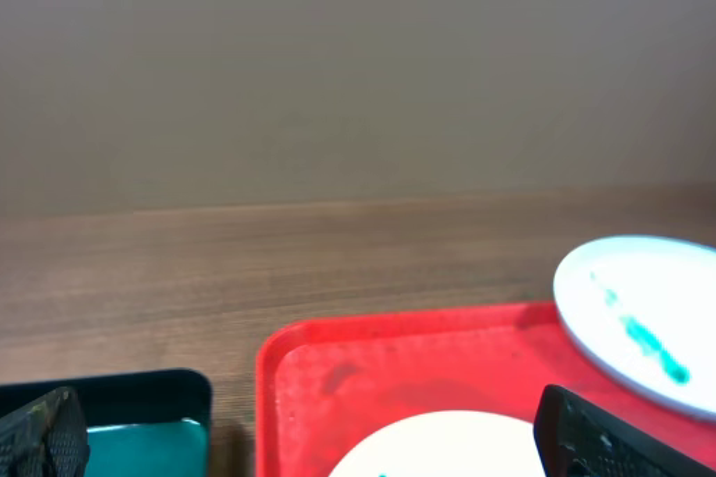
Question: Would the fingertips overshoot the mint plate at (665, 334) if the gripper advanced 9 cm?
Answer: Nope

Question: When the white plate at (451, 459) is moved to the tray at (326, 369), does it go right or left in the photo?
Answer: left

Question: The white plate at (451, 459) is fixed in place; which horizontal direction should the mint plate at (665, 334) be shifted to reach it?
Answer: left

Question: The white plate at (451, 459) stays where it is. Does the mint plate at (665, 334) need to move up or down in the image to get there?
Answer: down

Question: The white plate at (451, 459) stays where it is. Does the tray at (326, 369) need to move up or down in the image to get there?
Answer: down

